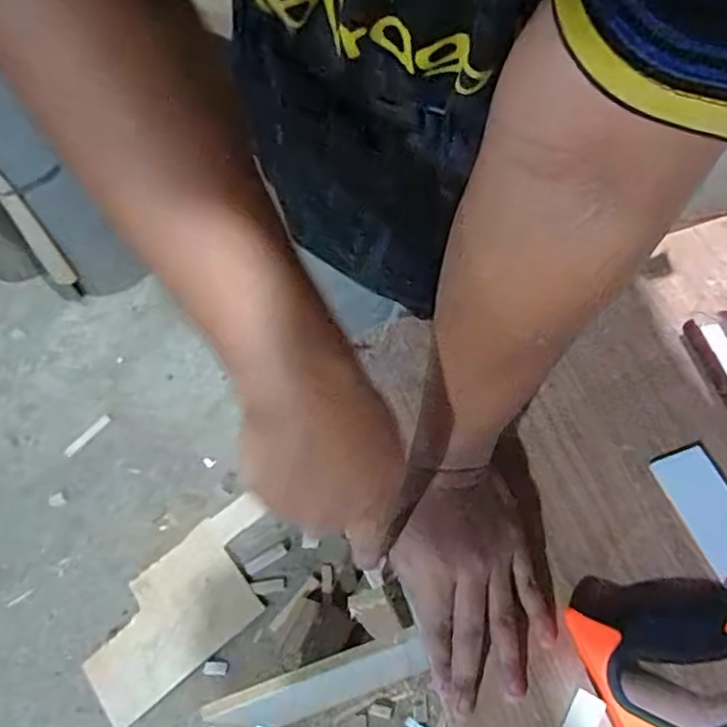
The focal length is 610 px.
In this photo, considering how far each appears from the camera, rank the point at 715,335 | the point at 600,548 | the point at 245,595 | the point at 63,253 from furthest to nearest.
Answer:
the point at 63,253, the point at 245,595, the point at 715,335, the point at 600,548

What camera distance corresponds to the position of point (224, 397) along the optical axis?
141.5 cm

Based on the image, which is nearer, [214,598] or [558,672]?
[558,672]

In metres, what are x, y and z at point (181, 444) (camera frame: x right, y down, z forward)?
(-0.397, 0.184, 1.364)

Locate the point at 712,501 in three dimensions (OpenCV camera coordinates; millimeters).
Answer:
(254, 101, 424)

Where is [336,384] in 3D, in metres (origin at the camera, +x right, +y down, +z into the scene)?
(-0.011, 0.010, 0.269)

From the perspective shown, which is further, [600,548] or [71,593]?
[71,593]

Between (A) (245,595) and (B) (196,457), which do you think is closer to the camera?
(A) (245,595)

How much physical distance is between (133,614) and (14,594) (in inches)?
9.92

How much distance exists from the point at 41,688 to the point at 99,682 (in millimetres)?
112

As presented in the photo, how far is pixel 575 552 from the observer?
0.423 m

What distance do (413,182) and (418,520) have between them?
22.2cm

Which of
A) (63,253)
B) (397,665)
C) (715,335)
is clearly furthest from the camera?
(63,253)

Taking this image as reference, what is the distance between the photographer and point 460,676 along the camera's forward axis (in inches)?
14.77

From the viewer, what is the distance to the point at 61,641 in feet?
3.812

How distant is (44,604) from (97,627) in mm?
123

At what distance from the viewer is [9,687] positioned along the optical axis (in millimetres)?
1129

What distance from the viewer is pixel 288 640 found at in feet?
3.565

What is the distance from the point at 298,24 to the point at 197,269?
0.142 m

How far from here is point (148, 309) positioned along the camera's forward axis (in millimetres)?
1550

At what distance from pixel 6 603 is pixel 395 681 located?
790 millimetres

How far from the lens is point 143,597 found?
118.6 centimetres

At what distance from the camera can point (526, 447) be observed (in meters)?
0.468
